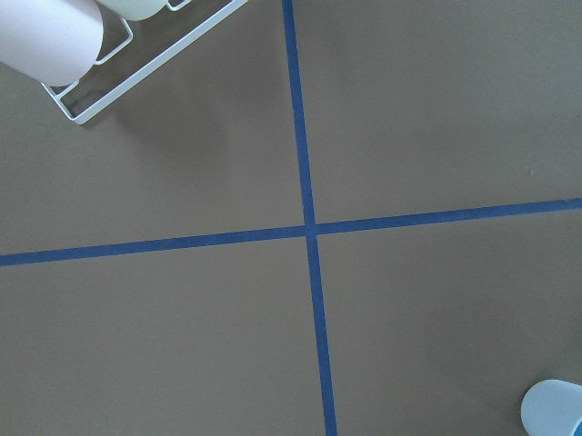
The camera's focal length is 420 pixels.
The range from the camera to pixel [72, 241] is 39 cm.
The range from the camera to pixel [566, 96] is 39 cm.
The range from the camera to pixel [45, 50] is 28 cm.
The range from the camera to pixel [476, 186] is 39 cm.
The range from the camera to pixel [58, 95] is 39 cm.
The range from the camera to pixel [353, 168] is 39 cm.
